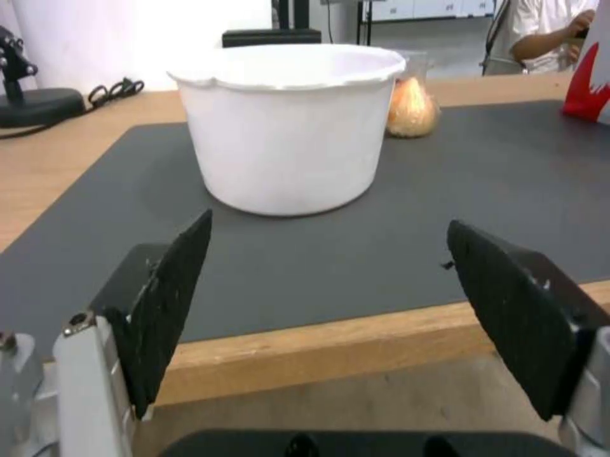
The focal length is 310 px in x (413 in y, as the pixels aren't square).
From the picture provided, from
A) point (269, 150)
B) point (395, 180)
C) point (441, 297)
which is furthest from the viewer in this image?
point (395, 180)

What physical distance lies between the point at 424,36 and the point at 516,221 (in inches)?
124.27

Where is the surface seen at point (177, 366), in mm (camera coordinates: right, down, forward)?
(-71, 59, 176)

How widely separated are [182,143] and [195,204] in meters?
0.165

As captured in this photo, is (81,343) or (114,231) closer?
(81,343)

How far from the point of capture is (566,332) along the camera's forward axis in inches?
2.90

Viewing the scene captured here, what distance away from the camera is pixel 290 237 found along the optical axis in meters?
0.257

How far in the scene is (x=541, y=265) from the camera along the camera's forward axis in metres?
0.088

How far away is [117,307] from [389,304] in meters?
0.162

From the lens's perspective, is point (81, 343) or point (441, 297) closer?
point (81, 343)

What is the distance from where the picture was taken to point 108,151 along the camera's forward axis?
41.6cm

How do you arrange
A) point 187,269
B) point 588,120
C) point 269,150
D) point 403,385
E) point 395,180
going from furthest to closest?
point 403,385 > point 588,120 > point 395,180 > point 269,150 > point 187,269

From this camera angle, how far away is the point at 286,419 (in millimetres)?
994

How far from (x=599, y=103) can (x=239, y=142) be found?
546 mm

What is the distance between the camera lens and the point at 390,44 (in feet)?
9.498

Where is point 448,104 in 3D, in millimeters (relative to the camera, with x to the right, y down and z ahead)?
(277, -178, 582)

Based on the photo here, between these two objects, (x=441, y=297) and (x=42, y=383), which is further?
(x=441, y=297)

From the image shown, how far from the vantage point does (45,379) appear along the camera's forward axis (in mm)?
76

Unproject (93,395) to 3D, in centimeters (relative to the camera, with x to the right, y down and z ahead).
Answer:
(-4.2, 2.5, 6.1)

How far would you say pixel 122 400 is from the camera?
0.243 ft

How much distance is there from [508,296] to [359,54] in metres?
0.323

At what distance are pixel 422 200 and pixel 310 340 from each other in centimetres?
17.5

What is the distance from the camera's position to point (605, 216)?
0.890 ft
